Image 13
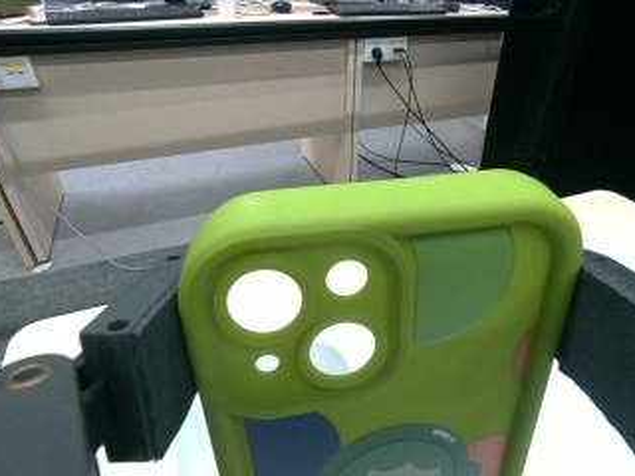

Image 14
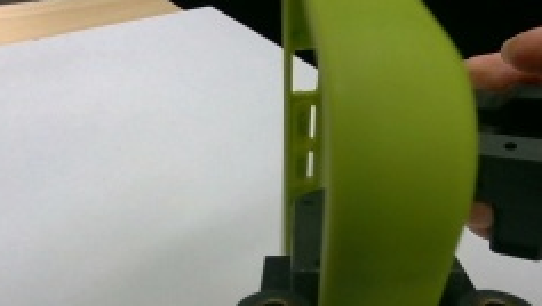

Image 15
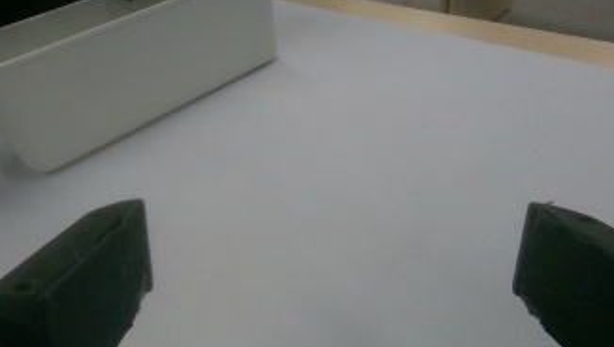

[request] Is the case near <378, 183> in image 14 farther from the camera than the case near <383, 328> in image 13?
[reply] No
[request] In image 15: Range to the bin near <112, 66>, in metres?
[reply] Roughly 0.32m
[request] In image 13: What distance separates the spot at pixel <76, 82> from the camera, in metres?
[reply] Roughly 1.35m
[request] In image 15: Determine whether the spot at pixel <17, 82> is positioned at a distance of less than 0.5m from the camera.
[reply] Yes
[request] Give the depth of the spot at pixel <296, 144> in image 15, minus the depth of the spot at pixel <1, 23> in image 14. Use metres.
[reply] -0.13m
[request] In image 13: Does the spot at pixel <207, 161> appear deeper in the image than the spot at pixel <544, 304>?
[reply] Yes
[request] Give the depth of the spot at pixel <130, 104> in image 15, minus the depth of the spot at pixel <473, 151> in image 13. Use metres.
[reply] -1.97m
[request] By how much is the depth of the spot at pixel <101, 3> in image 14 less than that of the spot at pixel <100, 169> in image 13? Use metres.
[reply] 1.72m
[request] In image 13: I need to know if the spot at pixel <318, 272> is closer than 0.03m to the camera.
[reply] No
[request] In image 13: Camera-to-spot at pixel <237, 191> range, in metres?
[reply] Roughly 2.05m
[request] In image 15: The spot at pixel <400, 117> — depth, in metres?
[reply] Roughly 0.33m
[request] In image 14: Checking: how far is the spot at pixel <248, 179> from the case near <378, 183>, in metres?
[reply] Roughly 0.29m
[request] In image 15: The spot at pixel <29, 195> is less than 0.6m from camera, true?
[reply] Yes
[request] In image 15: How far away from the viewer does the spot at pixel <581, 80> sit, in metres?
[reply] Roughly 0.34m
